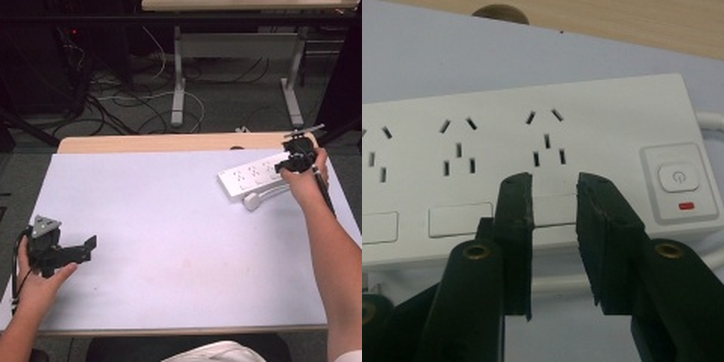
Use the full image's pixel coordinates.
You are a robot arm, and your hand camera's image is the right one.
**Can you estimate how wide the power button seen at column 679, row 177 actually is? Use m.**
0.018 meters

